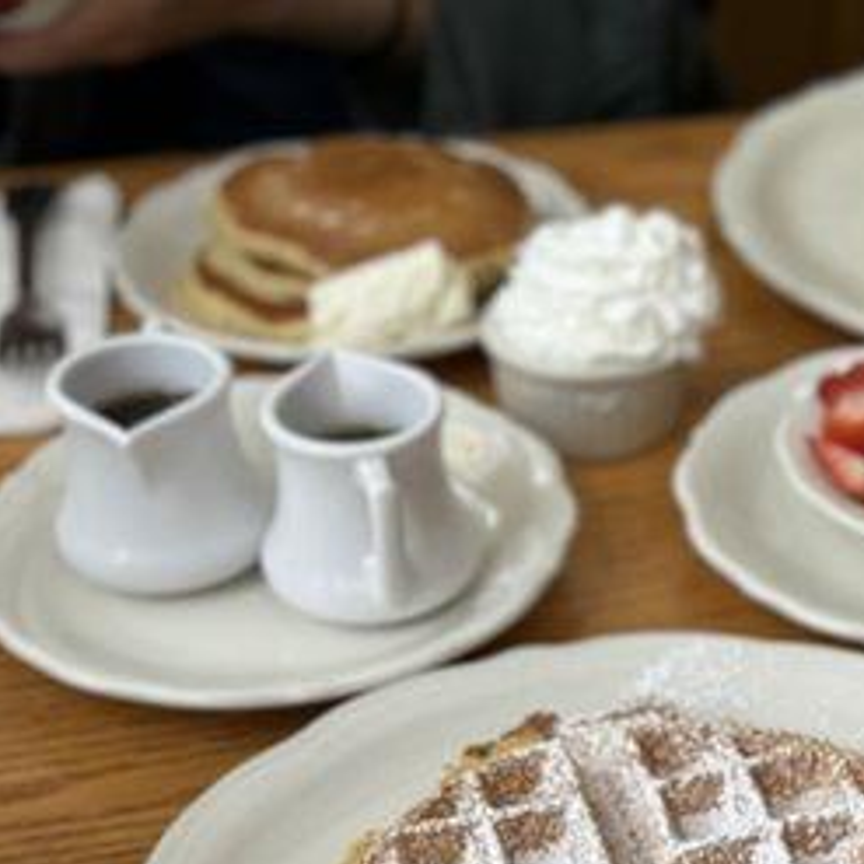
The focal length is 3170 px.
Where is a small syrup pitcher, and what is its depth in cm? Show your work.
Position in the image: (365, 494)
Opposite edges: (337, 351), (390, 620)
Span in the image = √((390 − 337)² + (620 − 351)²) = 274 px
Physical span ≈ 8.5 cm
Depth = focal length × physical span ÷ span in the image = 3170 × 8.5 ÷ 274 = 98.3 cm
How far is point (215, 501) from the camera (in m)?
0.995
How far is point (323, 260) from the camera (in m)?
1.132
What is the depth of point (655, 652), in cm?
96.0
